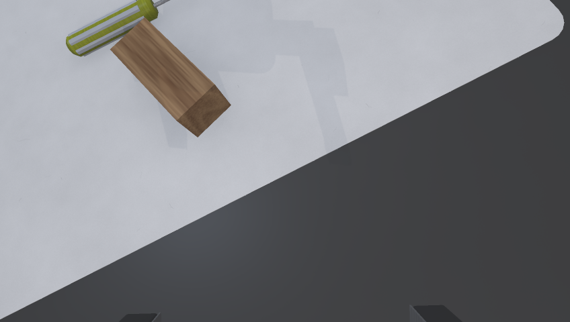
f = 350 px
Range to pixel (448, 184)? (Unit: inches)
8.6
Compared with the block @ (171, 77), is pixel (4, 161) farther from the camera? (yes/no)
Yes.
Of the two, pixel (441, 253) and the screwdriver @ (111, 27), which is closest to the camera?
pixel (441, 253)
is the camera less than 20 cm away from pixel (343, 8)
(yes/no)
No.
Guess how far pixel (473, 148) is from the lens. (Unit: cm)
22.0
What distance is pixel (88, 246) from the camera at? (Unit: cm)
25.1
